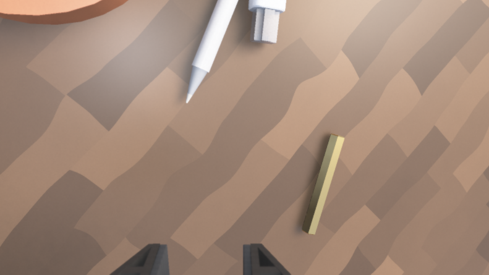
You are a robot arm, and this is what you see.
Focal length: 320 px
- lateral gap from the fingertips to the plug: right 24 millimetres
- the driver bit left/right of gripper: right
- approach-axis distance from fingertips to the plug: 77 millimetres
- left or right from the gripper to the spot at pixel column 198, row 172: left
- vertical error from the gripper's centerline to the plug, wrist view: up 78 millimetres
